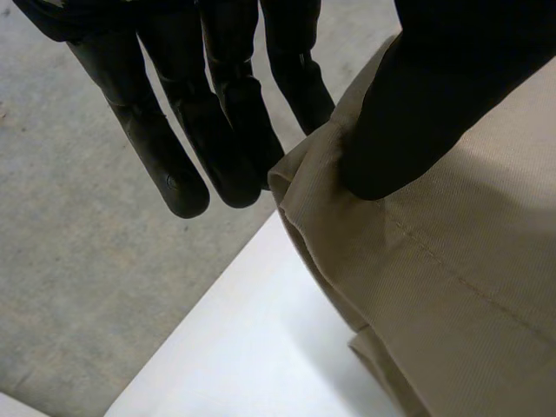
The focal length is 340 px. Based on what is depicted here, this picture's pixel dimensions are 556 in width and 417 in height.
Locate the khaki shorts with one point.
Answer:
(452, 287)

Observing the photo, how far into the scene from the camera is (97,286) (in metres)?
0.549

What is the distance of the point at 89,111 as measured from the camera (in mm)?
521

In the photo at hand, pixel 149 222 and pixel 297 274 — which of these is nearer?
pixel 297 274

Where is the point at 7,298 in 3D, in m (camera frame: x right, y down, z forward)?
(-0.409, 0.131, 0.509)

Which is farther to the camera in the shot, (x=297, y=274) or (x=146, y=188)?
(x=146, y=188)

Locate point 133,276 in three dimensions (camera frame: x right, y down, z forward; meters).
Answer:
(-0.242, 0.109, 0.565)

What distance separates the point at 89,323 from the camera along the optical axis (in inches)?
21.65

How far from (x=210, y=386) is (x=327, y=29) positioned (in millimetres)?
619

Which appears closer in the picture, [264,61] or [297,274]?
[297,274]

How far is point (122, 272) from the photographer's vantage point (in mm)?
559

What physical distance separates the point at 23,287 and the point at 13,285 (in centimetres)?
1.3

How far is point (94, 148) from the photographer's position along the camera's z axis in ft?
1.731

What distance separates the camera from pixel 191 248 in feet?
1.945

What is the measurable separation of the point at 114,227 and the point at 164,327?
194 millimetres

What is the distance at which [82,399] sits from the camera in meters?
0.557

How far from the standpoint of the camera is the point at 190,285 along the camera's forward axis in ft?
1.964

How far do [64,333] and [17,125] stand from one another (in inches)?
12.81
